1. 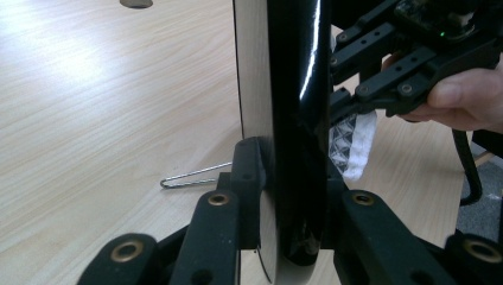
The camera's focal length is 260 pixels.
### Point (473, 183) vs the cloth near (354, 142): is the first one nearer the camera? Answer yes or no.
no

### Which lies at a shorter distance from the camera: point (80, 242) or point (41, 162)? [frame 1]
Pretty sure it's point (80, 242).

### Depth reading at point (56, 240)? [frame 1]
It's roughly 7.0 inches from the lens.

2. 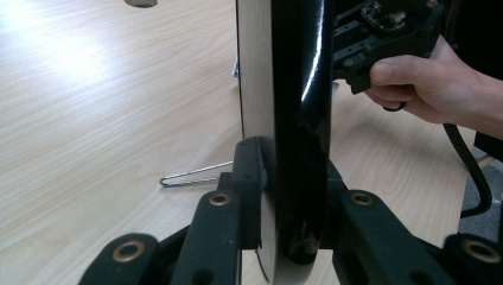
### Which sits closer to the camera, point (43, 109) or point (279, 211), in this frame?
Point (279, 211) is nearer the lens.

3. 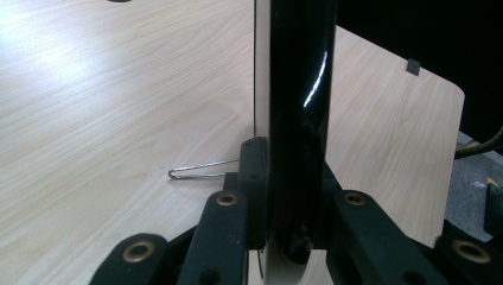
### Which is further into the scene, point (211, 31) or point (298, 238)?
Point (211, 31) is deeper.

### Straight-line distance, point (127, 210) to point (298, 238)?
I'd say 6.5 inches.

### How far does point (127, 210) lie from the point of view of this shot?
Looks like 7.7 inches.

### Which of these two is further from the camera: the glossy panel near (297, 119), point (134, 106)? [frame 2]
Point (134, 106).

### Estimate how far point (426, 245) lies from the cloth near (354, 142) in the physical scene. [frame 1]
It comes to 4.5 inches.

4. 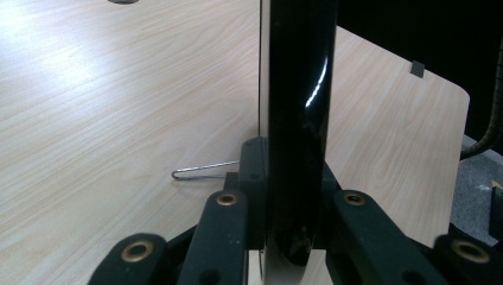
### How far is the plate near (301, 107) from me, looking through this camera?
It's roughly 2.3 inches from the lens.

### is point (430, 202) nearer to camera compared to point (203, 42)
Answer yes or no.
yes

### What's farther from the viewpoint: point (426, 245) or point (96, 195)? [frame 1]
The more distant is point (96, 195).

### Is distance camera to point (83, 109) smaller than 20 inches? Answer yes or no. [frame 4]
yes

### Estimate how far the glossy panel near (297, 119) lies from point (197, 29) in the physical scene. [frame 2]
Roughly 14.6 inches in a straight line.

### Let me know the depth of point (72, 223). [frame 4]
About 7.2 inches.

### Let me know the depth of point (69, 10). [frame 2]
13.8 inches.

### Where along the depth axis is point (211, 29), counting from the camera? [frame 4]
About 15.0 inches from the camera.

